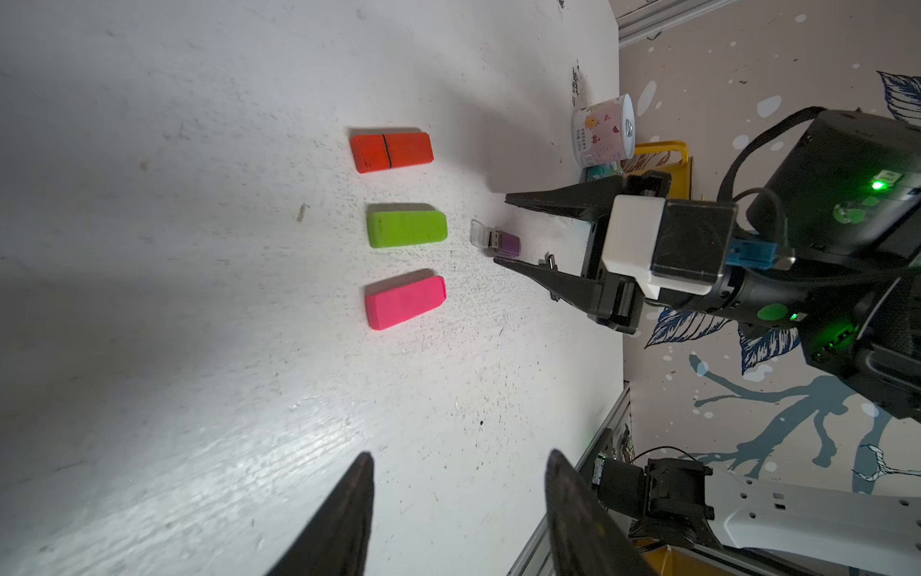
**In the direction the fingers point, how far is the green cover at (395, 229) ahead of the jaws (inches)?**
4.2

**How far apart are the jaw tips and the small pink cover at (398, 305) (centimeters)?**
9.7

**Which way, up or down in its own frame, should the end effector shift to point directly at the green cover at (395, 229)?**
up

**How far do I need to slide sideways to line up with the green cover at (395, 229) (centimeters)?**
3.5 left

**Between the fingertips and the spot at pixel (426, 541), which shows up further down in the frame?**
the spot at pixel (426, 541)

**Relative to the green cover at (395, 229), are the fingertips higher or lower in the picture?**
lower

